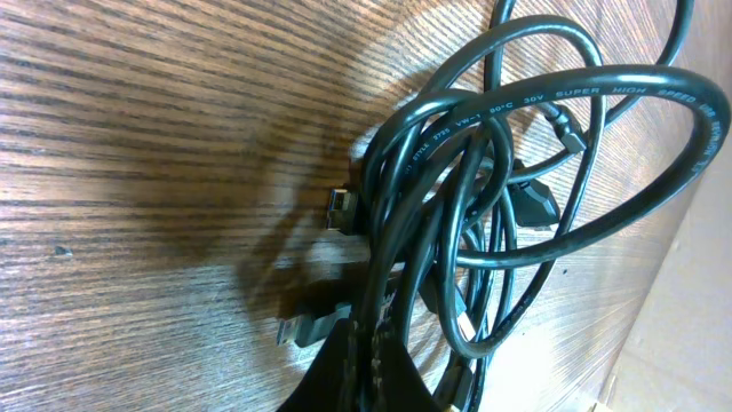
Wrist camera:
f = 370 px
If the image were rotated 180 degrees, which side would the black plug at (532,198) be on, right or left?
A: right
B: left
B
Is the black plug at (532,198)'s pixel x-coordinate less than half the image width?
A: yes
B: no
B
